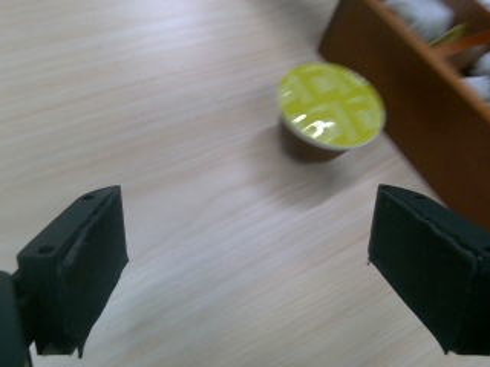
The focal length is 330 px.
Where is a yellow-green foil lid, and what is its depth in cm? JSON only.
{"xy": [329, 101], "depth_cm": 16.0}
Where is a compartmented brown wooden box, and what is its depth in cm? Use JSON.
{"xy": [466, 149], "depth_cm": 16.1}
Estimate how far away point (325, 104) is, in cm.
15.9
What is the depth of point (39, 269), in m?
0.063
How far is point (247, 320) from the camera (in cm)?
14.6
